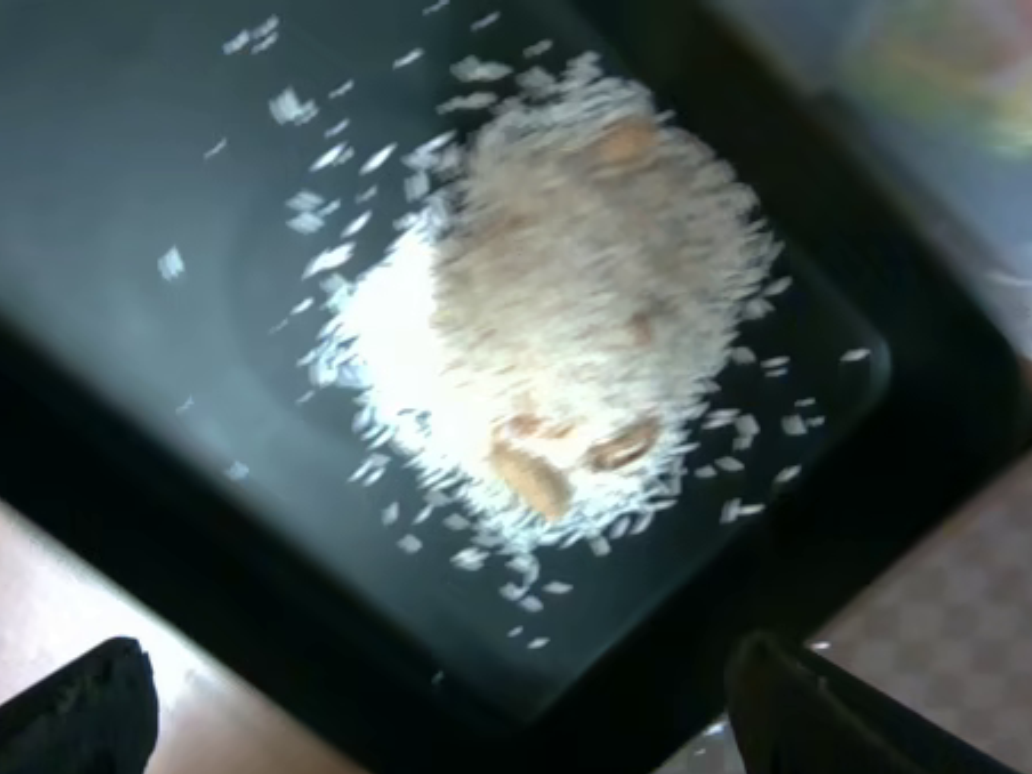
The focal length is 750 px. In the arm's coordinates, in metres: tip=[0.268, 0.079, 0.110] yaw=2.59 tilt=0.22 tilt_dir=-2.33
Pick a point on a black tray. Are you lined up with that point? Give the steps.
Black tray: at (37, 396)
Where the gripper would land: (415, 431)
Gap right in the picture ≈ -0.105 m
Gap up in the picture ≈ 0.010 m
Picture right, in the arm's axes = (cos(yaw), sin(yaw)) = (cos(2.59), sin(2.59)) = (-0.852, 0.524)
Picture up, in the arm's axes = (-sin(yaw), cos(yaw)) = (-0.524, -0.852)
Move = gap right × picture right + gap up × picture up = -0.105 × (-0.852, 0.524) + 0.010 × (-0.524, -0.852) = (0.084, -0.064) m
Goal = tip + move = (0.268, 0.079) + (0.084, -0.064) = (0.352, 0.015) m
Distance to move = √(0.084² + (-0.064)²) = 0.106 m
Lined up (within 0.02 m)? 0.106 ≥ 0.02, so no
